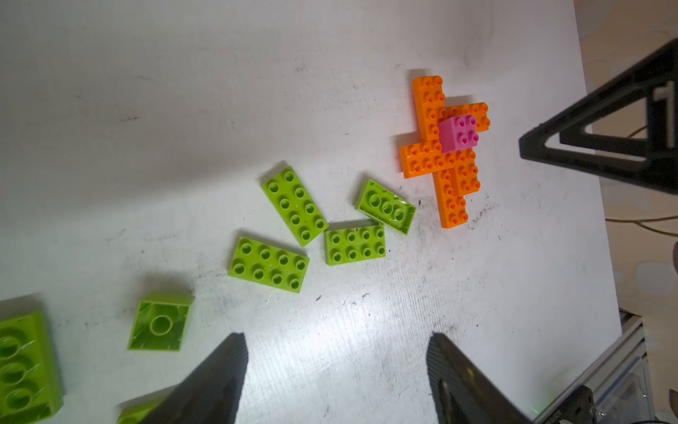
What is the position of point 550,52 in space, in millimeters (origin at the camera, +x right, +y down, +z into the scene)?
(321, -223, 355)

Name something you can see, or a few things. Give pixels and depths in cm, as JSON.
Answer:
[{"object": "small square green brick", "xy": [160, 323], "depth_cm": 16.7}, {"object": "green bricks", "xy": [269, 265], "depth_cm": 20.2}]

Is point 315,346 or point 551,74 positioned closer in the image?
point 315,346

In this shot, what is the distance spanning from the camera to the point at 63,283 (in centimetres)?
16.2

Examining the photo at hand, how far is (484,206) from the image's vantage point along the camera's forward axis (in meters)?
0.307

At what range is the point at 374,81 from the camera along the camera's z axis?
25.1cm

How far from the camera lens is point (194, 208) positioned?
0.626 feet

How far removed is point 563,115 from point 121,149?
32.0cm

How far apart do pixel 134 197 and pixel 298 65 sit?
17.1 cm

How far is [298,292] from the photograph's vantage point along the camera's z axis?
0.210 metres

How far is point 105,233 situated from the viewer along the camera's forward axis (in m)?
0.171

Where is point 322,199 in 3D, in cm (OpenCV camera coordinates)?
(-1.5, -1.1, 22.9)

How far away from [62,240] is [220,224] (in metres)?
0.099

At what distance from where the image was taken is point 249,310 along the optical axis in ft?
0.673

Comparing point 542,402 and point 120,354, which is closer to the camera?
point 120,354

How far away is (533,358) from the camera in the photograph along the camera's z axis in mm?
341

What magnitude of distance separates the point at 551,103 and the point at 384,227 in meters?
0.342

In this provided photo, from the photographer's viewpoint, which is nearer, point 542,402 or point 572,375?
point 542,402
